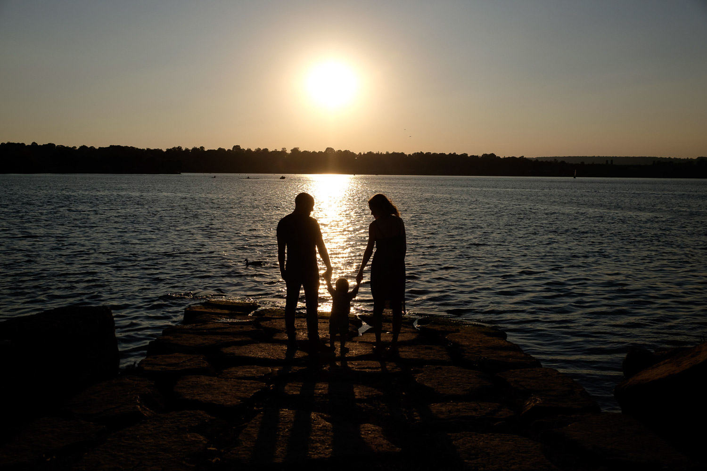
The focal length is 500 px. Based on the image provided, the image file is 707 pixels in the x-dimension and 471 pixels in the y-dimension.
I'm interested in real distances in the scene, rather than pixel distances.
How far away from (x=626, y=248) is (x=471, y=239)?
664 centimetres

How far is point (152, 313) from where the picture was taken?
10.1m

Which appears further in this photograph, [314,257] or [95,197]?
[95,197]

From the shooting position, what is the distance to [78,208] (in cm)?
4122

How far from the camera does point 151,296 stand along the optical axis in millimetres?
11656

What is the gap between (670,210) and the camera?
4659cm

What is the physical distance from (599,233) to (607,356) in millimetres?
21558

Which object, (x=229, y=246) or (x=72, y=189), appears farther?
(x=72, y=189)

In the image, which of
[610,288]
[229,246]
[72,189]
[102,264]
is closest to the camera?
[610,288]

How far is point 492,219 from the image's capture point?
3691 centimetres

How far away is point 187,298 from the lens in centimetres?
1152

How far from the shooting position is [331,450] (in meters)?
3.82

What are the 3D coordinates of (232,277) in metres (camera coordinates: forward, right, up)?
(14.17, -3.43, -1.19)

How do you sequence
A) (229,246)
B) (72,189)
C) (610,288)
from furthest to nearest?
(72,189) > (229,246) > (610,288)

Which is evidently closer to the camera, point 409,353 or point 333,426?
point 333,426

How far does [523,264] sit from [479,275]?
9.53 feet

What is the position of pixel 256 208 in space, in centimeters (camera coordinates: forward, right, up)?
(4650, -903, 247)

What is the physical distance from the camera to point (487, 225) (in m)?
31.6

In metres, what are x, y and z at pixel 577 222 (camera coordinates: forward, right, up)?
(34.84, 15.55, 0.93)

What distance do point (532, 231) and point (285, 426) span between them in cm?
2615

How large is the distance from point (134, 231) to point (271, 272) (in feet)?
46.0

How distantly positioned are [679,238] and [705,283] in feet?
43.3

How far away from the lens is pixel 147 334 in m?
8.76
